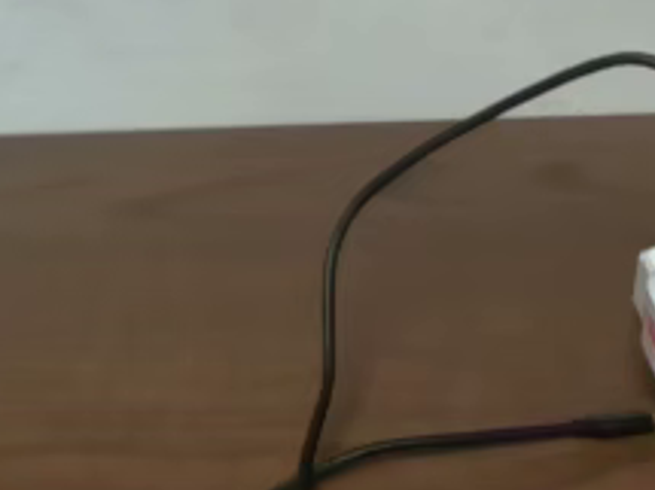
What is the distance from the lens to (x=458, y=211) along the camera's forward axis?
1.649 ft

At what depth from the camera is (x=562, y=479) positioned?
331 millimetres

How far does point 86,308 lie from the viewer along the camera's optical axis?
45.2 centimetres

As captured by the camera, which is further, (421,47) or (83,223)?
(421,47)

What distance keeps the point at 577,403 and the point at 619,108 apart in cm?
28.9

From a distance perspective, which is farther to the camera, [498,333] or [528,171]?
[528,171]

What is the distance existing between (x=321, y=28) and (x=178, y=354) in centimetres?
25.0

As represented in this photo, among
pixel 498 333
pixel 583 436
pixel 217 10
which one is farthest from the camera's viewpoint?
pixel 217 10

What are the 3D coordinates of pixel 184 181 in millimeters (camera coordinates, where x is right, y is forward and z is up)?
(-77, 558, 35)

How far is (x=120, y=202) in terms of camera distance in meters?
0.541

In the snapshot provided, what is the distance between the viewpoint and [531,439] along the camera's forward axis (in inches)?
13.76

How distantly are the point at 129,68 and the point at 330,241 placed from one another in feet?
0.652

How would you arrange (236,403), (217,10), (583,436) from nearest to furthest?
1. (583,436)
2. (236,403)
3. (217,10)

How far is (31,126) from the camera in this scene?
62.6 cm

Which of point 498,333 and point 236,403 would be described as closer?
point 236,403

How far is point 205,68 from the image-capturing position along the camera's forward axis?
0.602m

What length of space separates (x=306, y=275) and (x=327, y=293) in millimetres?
31

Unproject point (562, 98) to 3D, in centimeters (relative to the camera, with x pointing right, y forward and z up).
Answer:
(14.5, 59.9, 8.9)

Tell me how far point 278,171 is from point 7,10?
0.184 meters

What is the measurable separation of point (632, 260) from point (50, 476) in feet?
0.878

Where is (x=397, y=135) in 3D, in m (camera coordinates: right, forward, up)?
(0.043, 0.594, 0.065)

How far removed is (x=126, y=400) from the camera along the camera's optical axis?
0.391 meters

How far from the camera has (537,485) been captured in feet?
1.080
